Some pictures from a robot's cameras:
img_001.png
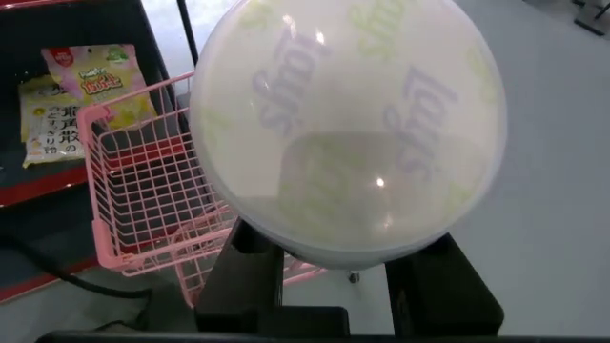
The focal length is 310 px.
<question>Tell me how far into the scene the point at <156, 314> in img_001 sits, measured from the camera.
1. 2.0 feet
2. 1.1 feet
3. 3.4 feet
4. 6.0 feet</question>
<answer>3</answer>
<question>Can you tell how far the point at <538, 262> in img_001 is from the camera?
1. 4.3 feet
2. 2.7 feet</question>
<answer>1</answer>
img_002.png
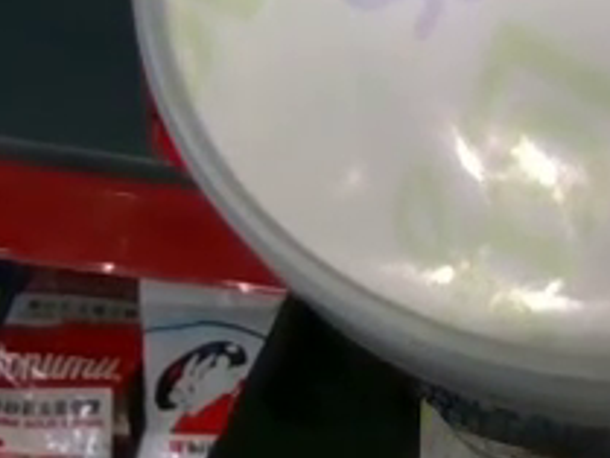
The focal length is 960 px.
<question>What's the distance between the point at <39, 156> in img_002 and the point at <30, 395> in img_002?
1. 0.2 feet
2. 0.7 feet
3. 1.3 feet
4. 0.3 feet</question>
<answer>3</answer>
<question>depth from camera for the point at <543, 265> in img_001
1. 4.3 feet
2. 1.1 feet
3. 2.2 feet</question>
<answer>1</answer>
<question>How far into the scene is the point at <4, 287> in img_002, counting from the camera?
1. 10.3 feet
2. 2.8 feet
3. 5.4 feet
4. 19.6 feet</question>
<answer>2</answer>
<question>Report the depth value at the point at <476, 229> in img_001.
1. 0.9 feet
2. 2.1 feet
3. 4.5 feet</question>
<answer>3</answer>
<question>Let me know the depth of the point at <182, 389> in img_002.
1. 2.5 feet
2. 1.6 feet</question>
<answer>1</answer>
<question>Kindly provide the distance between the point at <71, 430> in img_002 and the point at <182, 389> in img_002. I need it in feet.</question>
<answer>0.3 feet</answer>
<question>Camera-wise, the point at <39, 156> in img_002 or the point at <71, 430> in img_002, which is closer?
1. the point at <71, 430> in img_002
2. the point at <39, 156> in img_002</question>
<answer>2</answer>
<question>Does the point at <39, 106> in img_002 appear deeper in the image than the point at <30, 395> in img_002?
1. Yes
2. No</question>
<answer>2</answer>
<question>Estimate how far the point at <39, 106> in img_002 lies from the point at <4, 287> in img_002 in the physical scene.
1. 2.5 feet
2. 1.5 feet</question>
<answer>2</answer>
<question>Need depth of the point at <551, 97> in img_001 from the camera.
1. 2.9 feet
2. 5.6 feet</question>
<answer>2</answer>
